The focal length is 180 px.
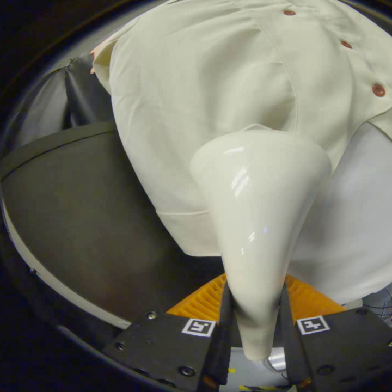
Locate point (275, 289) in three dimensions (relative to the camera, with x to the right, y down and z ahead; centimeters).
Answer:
(4.6, 7.1, 9.3)

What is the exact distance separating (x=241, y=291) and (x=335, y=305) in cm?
6.2

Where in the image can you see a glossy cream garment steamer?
(257, 201)

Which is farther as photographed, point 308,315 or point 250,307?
point 250,307

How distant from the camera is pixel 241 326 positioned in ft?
0.297

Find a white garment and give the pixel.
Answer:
(385,218)

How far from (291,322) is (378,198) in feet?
0.507

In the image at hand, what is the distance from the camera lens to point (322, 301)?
6.7 centimetres

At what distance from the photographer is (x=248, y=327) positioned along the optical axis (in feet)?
0.288

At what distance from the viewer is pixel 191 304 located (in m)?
0.093

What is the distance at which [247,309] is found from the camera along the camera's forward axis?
9.3 centimetres

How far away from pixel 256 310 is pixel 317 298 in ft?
0.135

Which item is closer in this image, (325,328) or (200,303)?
(325,328)

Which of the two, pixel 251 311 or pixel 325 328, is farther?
pixel 251 311

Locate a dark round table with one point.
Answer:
[80, 218]

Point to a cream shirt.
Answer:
(210, 92)

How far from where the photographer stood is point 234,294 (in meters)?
0.104

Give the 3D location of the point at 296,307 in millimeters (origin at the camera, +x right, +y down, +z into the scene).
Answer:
(51, 74, 70)

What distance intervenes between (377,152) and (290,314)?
170 millimetres

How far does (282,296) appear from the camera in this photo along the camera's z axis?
3.43 inches

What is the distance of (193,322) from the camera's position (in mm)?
66
